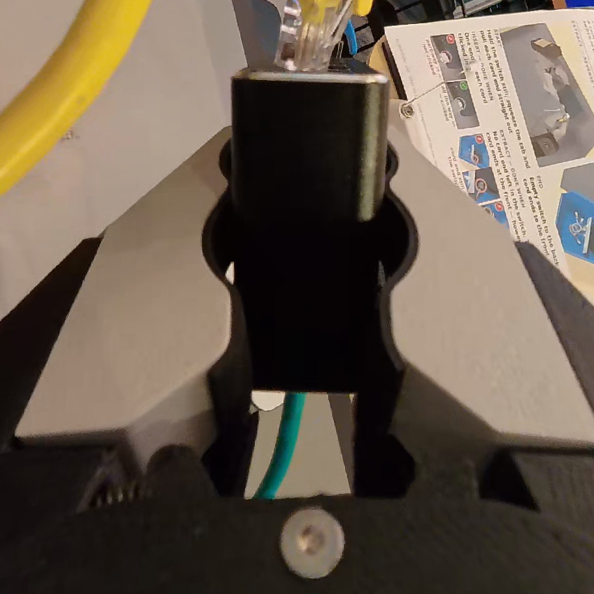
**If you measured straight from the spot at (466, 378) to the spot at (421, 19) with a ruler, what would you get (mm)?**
4297 millimeters

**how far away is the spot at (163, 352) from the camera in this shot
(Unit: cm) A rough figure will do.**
8 centimeters

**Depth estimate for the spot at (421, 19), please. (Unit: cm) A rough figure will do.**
365 centimeters

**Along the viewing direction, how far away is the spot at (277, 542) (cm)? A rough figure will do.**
6 centimeters

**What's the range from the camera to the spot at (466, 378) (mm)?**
73 millimeters

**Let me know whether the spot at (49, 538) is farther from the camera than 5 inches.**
No

